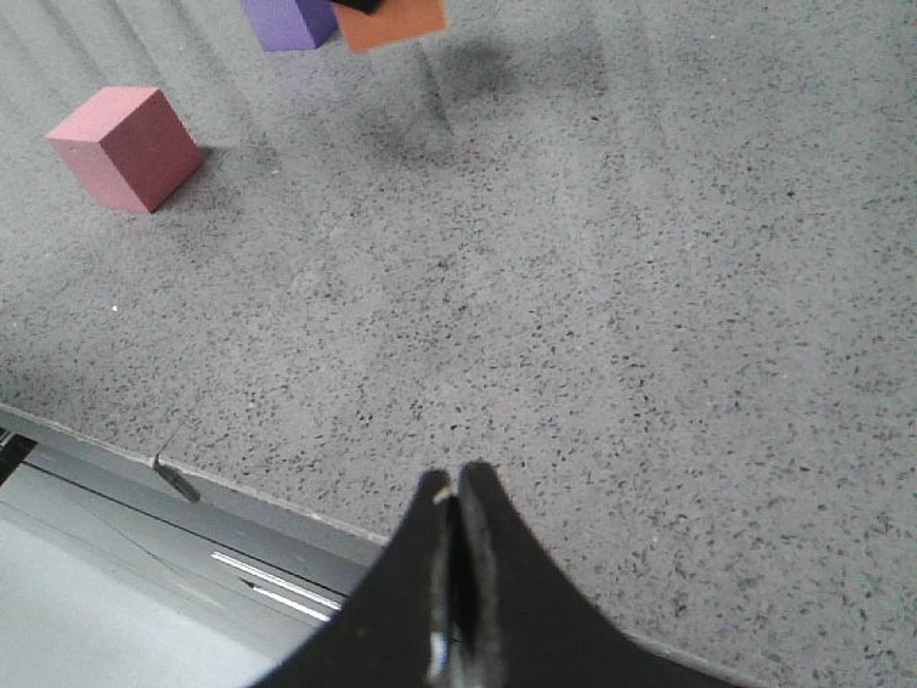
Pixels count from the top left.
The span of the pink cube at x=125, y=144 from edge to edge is 3 inches.
